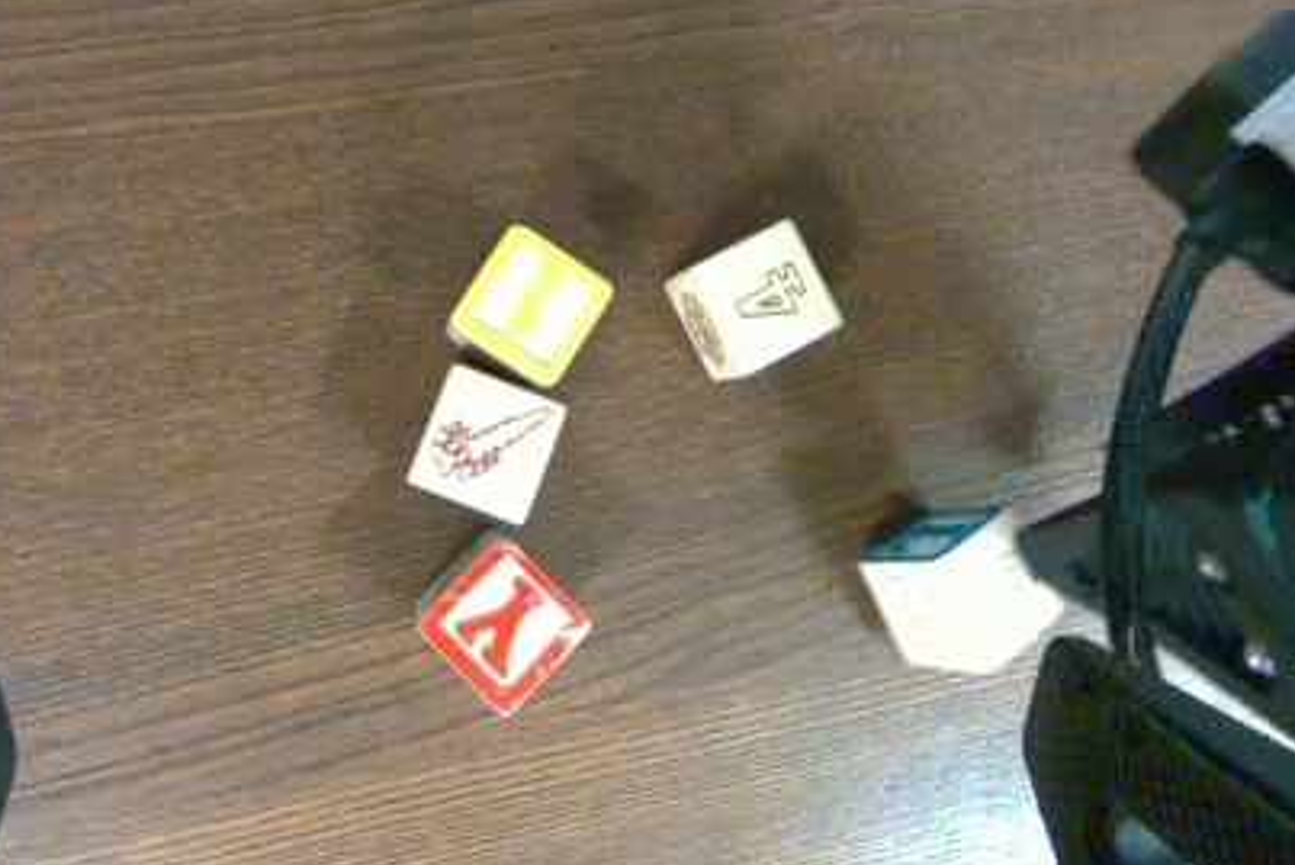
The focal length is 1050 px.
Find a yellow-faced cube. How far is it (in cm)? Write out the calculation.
Pixel: (531, 300)
Edge pixels: (495, 362), (567, 255)
Apparent size = sqrt((567 - 495)^2 + (362 - 255)^2) = 129 px
Actual size ≈ 3.1 cm
Distance = focal length * actual size / apparent size = 1050 * 3.1 / 129 = 25.2 cm
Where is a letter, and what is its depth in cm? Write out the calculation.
Pixel: (750, 300)
Edge pixels: (725, 248), (780, 357)
Apparent size = sqrt((780 - 725)^2 + (357 - 248)^2) = 122 px
Actual size ≈ 3.0 cm
Distance = focal length * actual size / apparent size = 1050 * 3.0 / 122 = 25.8 cm
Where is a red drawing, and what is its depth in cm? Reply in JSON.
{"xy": [486, 442], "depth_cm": 24.9}
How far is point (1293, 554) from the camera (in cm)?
18.3
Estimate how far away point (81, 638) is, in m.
0.263
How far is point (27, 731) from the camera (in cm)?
26.0
